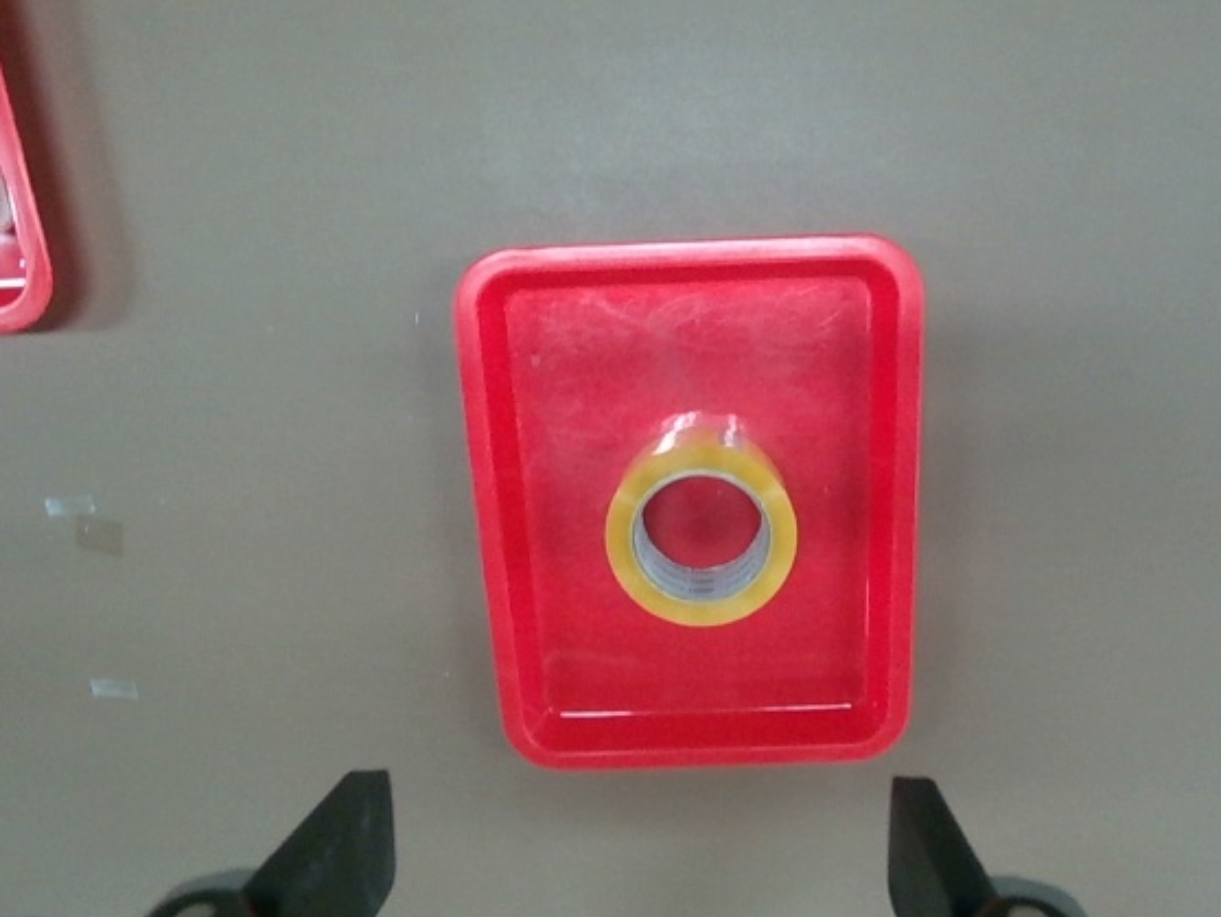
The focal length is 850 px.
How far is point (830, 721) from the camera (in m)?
0.57
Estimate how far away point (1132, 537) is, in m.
0.55
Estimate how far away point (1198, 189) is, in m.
0.49
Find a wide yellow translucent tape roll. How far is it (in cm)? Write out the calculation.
Location: (703, 596)
Edge pixels: (634, 461), (772, 599)
Span in the image = sqrt((772 - 634)**2 + (599 - 461)**2) = 195 px
Physical span ~ 11.6 cm
Depth = focal length * physical span / span in the image = 850 * 11.6 / 195 = 50.6 cm
